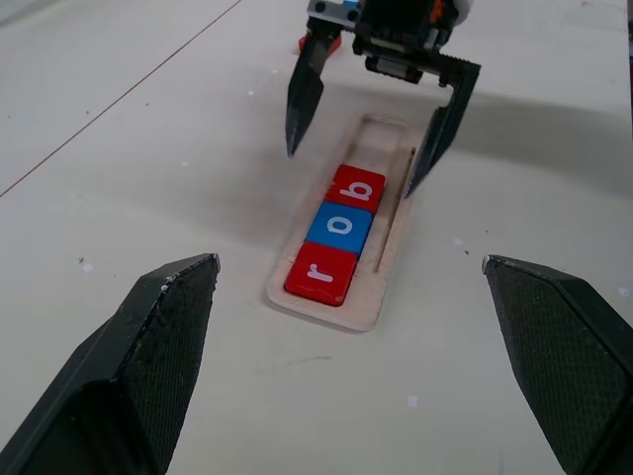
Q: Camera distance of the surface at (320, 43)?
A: Close to 22.9 centimeters.
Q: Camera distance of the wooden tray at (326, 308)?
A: Close to 19.1 centimeters.
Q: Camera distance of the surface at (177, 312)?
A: Close to 7.5 centimeters.
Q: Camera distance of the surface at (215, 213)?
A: Close to 22.6 centimeters.
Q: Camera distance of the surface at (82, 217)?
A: Close to 22.6 centimeters.
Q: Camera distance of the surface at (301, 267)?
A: Close to 20.1 centimeters.
